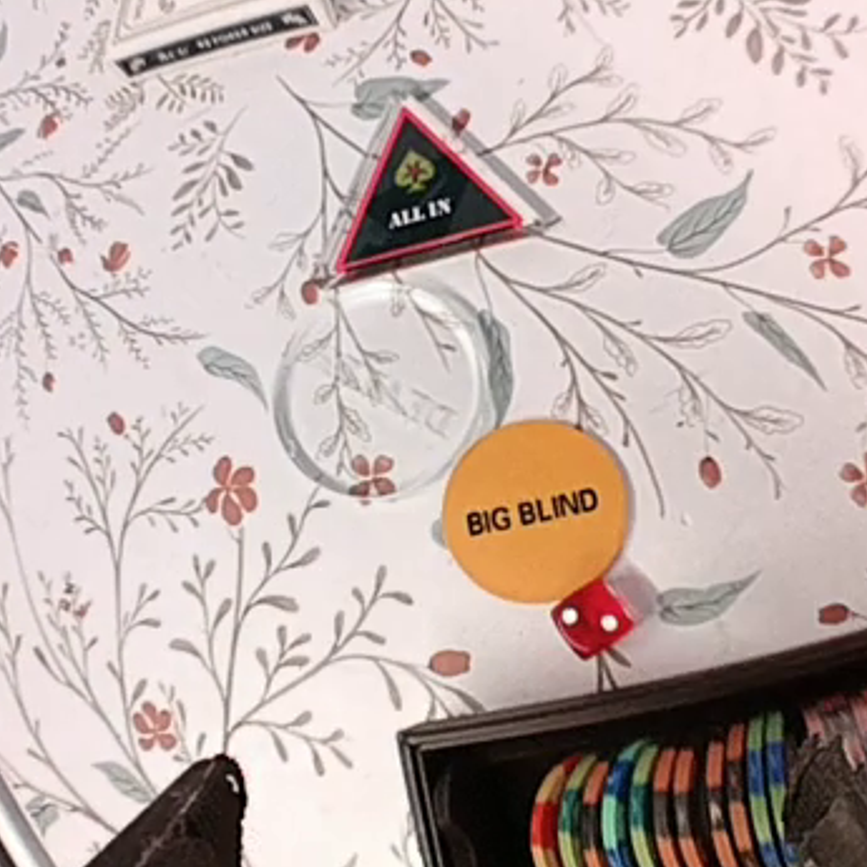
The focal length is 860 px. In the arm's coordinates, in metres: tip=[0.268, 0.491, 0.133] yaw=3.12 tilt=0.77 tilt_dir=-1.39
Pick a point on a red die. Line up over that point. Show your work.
Red die: pixel (594, 619)
Going straight down, the gripper lands at: (596, 722)
Error right in the picture ≈ -0.003 m
Error up in the picture ≈ 0.024 m
Picture right, in the arm's axes = (cos(yaw), sin(yaw)) = (cos(3.12), sin(3.12)) = (-1.000, 0.022)
Picture up, in the arm's axes = (-sin(yaw), cos(yaw)) = (-0.022, -1.000)
Move = error right × picture right + error up × picture up = -0.003 × (-1.000, 0.022) + 0.024 × (-0.022, -1.000) = (0.002, -0.024) m
New position = tip + move = (0.268, 0.491) + (0.002, -0.024) = (0.270, 0.467) m
Length of the move = √(0.002² + (-0.024)²) = 0.024 m
Lined up already (within 0.02 m)? 0.024 ≥ 0.02, so no
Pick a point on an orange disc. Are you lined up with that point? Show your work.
Orange disc: pixel (539, 496)
Going straight down, the gripper lands at: (596, 722)
Error right in the picture ≈ -0.015 m
Error up in the picture ≈ 0.057 m
Picture right, in the arm's axes = (cos(yaw), sin(yaw)) = (cos(3.12), sin(3.12)) = (-1.000, 0.022)
Picture up, in the arm's axes = (-sin(yaw), cos(yaw)) = (-0.022, -1.000)
Move = error right × picture right + error up × picture up = -0.015 × (-1.000, 0.022) + 0.057 × (-0.022, -1.000) = (0.014, -0.057) m
New position = tip + move = (0.268, 0.491) + (0.014, -0.057) = (0.282, 0.434) m
Length of the move = √(0.014² + (-0.057)²) = 0.059 m
Lined up (within 0.02 m)? 0.059 ≥ 0.02, so no
